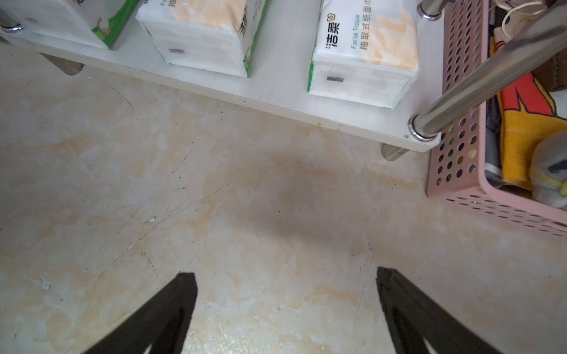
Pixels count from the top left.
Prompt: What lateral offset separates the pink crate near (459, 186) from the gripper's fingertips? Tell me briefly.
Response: Around 17.6 cm to the right.

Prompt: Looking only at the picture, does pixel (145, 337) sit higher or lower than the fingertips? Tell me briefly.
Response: In the picture, pixel (145, 337) appears lower than the fingertips.

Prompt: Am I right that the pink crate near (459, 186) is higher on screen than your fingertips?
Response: Yes.

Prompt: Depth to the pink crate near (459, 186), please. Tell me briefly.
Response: The camera is 20.2 cm from the pink crate near (459, 186).

